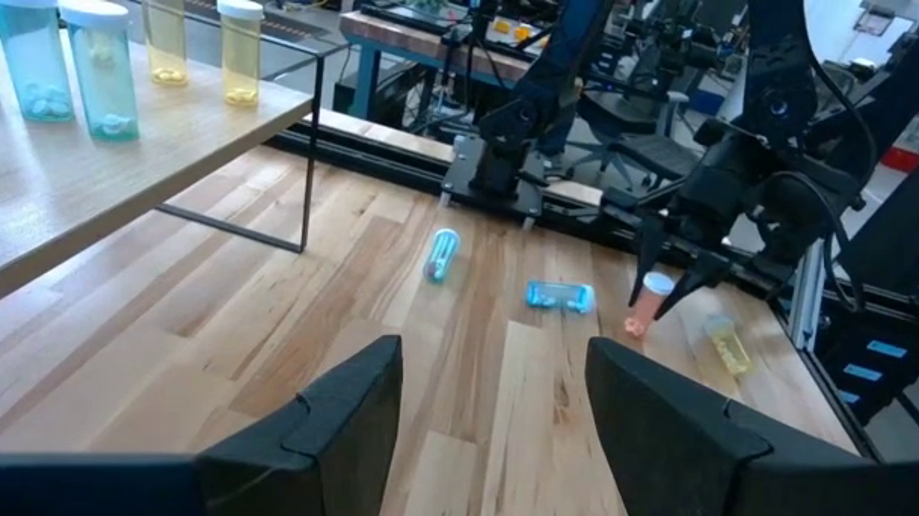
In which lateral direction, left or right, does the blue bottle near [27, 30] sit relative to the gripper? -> left
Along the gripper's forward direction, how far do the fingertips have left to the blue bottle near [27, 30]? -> around 15.6 centimeters
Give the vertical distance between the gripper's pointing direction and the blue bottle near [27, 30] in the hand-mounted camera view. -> up 8.6 centimeters
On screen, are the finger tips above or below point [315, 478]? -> above
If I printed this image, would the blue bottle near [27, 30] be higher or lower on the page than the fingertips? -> higher
